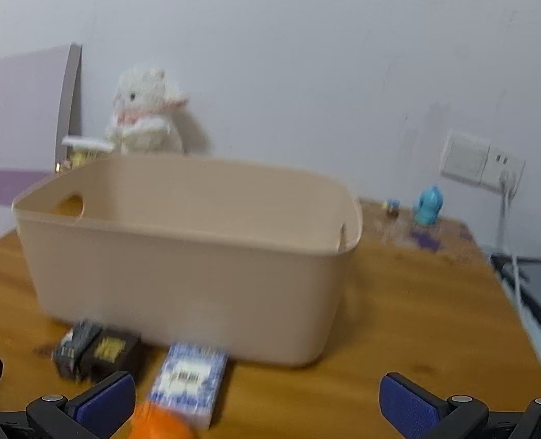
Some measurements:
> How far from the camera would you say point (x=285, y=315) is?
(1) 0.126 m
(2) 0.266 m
2
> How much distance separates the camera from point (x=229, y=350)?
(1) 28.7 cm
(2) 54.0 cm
1
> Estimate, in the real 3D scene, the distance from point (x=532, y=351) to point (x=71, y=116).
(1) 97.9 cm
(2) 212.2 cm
1
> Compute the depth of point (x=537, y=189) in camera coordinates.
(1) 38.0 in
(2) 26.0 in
2
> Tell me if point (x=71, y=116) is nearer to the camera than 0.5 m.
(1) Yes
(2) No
2
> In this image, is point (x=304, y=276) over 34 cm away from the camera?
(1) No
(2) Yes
1
